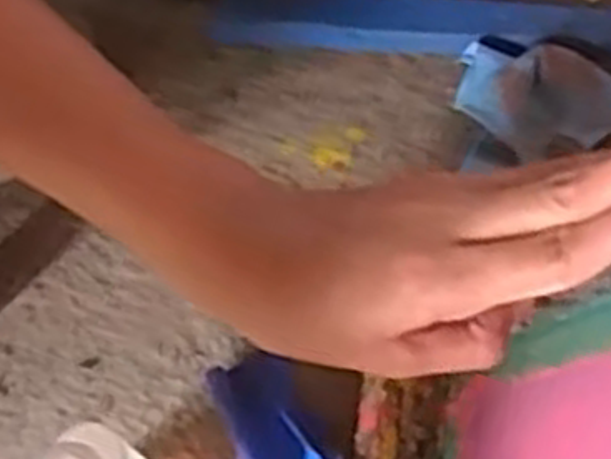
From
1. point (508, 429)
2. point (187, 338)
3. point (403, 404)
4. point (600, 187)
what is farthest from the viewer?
point (187, 338)

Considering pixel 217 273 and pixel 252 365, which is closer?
pixel 217 273

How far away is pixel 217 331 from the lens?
524mm

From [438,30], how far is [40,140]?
236 mm

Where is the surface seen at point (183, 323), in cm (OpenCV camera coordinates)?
(-5.2, 4.0, 52.6)

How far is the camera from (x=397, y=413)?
474 millimetres

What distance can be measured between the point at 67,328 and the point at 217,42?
0.496 feet

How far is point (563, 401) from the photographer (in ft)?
1.324

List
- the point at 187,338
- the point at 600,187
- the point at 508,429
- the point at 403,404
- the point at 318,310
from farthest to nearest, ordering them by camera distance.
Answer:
the point at 187,338
the point at 403,404
the point at 508,429
the point at 318,310
the point at 600,187

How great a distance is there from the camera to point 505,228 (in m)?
0.348

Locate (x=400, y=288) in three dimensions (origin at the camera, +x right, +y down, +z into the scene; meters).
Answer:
(0.028, 0.017, 0.357)

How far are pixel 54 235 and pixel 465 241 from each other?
0.252m

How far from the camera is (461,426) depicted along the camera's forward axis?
0.466m

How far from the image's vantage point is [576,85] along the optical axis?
1.760 ft

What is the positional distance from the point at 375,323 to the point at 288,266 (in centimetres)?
3.3

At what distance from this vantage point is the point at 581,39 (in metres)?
0.546

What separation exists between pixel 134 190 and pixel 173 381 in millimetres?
157

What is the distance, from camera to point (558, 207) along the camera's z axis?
33.9 centimetres

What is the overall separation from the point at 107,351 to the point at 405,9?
205 mm

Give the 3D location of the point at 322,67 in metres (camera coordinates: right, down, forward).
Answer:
(0.008, -0.076, 0.565)

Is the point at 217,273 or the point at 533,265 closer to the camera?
the point at 533,265

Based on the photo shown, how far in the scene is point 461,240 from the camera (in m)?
0.353

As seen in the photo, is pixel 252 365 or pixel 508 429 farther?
pixel 252 365
